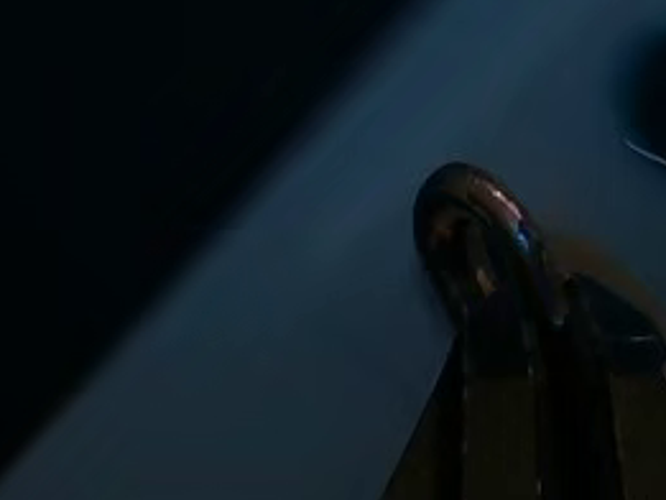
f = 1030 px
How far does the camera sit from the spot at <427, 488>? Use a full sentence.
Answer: In camera coordinates, the spot at <427, 488> has a depth of 3.2 in.
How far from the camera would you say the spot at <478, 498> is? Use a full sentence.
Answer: As far as I can tell, the spot at <478, 498> is 3.0 in from the camera.
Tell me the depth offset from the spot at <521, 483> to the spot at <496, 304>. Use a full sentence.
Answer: The depth of the spot at <496, 304> exceeds that of the spot at <521, 483> by 0.8 in.
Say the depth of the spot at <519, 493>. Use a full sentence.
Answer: The range from the camera to the spot at <519, 493> is 3.0 in.
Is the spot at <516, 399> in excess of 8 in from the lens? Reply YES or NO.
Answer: NO
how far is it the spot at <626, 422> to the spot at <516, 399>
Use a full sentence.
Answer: The distance separating the spot at <626, 422> and the spot at <516, 399> is roughly 0.4 in.
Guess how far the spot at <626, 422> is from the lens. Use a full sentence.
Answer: Relative to the camera, the spot at <626, 422> sits at a depth of 3.1 in.
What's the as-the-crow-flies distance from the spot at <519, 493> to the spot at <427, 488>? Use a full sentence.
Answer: Taking depth into account, the spot at <519, 493> and the spot at <427, 488> are 0.3 in apart.
